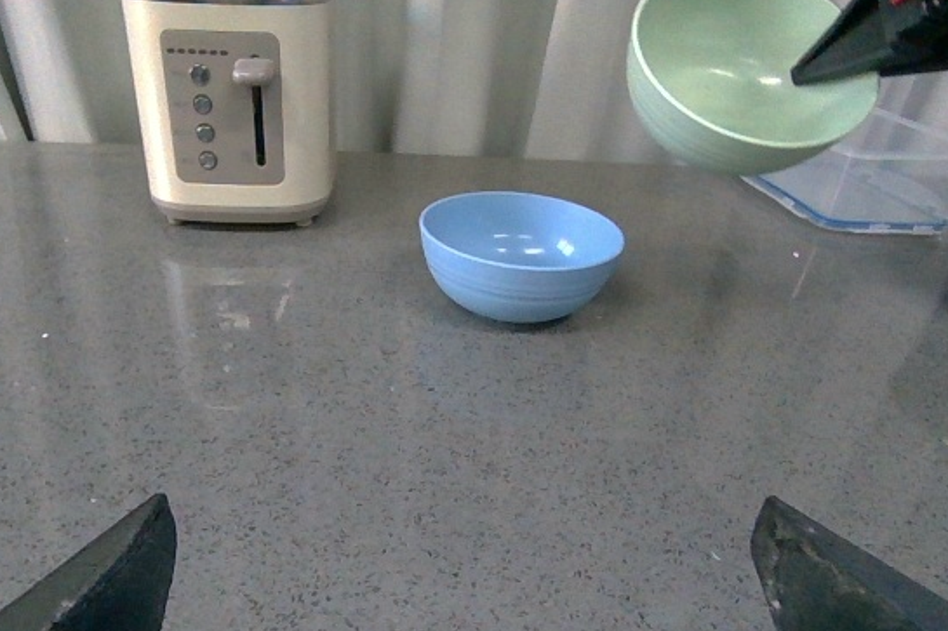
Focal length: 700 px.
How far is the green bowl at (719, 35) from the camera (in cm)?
42.9
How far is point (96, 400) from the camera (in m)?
0.371
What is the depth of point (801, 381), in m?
0.413
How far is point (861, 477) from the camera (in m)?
0.341
